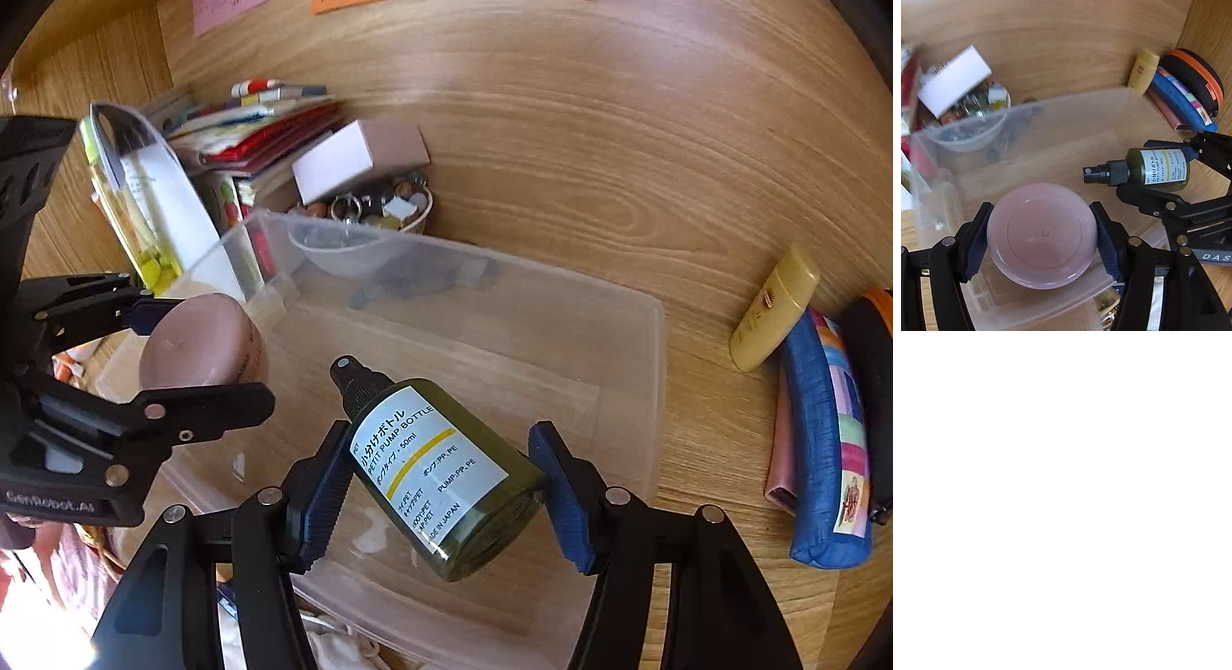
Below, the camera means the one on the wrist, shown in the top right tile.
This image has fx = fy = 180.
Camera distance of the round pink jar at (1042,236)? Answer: It's roughly 8.7 centimeters from the lens.
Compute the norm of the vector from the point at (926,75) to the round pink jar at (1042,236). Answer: Straight line: 19.5 centimeters.
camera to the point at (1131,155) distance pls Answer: The camera is 15.4 centimeters from the point at (1131,155).
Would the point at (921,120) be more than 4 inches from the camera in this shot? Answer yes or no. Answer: Yes.
